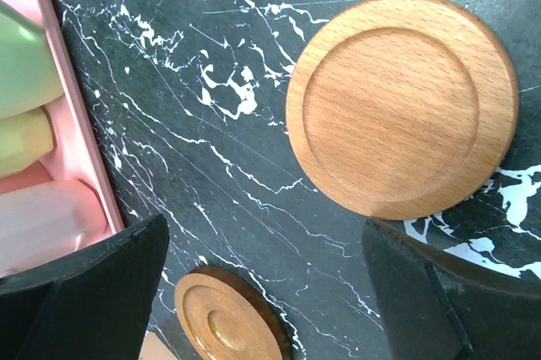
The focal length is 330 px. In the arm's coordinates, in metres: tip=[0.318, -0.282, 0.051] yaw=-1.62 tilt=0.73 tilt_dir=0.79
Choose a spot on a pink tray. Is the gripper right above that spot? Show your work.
Pink tray: pixel (74, 160)
Spot straight below the gripper: (300, 194)
Error right in the picture ≈ -0.243 m
Error up in the picture ≈ -0.029 m (measured in the arm's xy plane; from this camera angle, the point appears above the landing spot)
Picture right, in the arm's axes = (cos(yaw), sin(yaw)) = (cos(-1.62), sin(-1.62)) = (-0.049, -0.999)
Picture up, in the arm's axes = (-sin(yaw), cos(yaw)) = (0.999, -0.049)
Move = error right × picture right + error up × picture up = -0.243 × (-0.049, -0.999) + (-0.029) × (0.999, -0.049) = (-0.017, 0.244) m
Target = tip + move = (0.318, -0.282) + (-0.017, 0.244) = (0.301, -0.038) m
Length of the move = √((-0.017)² + 0.244²) = 0.245 m
Lined up (within 0.02 m)? 0.245 ≥ 0.02, so no
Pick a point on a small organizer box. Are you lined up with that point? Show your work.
Small organizer box: pixel (37, 209)
Spot straight below the gripper: (300, 194)
Error right in the picture ≈ -0.209 m
Error up in the picture ≈ -0.048 m
Picture right, in the arm's axes = (cos(yaw), sin(yaw)) = (cos(-1.62), sin(-1.62)) = (-0.049, -0.999)
Picture up, in the arm's axes = (-sin(yaw), cos(yaw)) = (0.999, -0.049)
Move = error right × picture right + error up × picture up = -0.209 × (-0.049, -0.999) + (-0.048) × (0.999, -0.049) = (-0.038, 0.211) m
Target = tip + move = (0.318, -0.282) + (-0.038, 0.211) = (0.280, -0.071) m
Length of the move = √((-0.038)² + 0.211²) = 0.214 m
Lined up (within 0.02 m)? 0.214 ≥ 0.02, so no
